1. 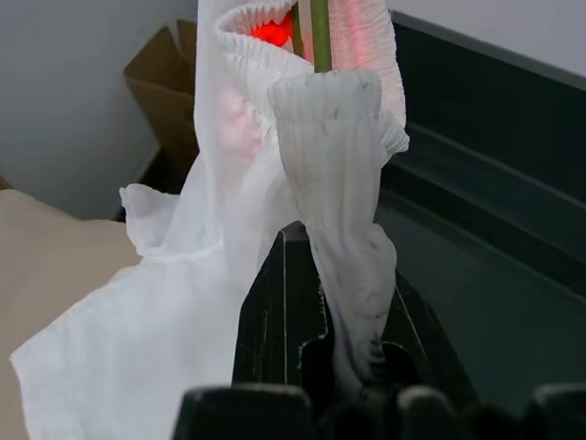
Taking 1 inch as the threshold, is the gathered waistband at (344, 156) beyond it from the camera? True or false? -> True
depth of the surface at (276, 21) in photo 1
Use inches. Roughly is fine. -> Approx. 5 inches
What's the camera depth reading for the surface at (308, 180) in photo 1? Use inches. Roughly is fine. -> Approx. 3 inches
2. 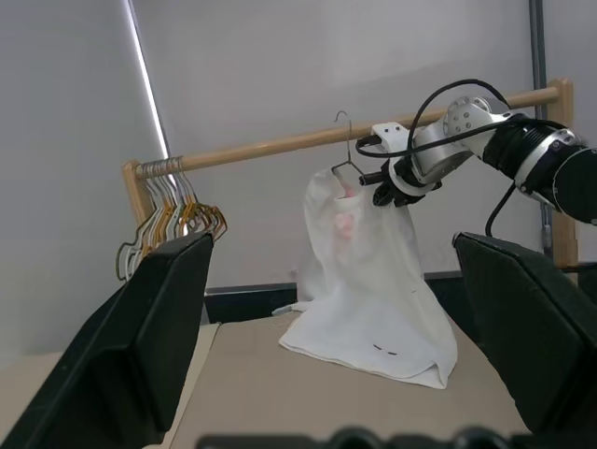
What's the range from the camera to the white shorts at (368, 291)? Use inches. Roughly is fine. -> Approx. 24 inches
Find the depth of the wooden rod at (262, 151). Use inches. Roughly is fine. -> Approx. 26 inches
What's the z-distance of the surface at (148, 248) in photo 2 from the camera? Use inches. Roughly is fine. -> Approx. 25 inches
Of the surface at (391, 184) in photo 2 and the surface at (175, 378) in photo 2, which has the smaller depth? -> The surface at (175, 378) in photo 2
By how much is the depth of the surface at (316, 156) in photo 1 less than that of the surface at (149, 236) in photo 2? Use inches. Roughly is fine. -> 23 inches
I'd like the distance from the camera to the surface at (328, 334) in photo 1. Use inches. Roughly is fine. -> Approx. 2 inches
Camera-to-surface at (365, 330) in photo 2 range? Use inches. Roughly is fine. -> Approx. 23 inches
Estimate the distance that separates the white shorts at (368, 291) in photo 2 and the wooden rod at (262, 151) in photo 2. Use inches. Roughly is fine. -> Approx. 12 inches
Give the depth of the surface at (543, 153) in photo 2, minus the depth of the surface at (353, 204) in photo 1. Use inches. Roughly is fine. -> 11 inches
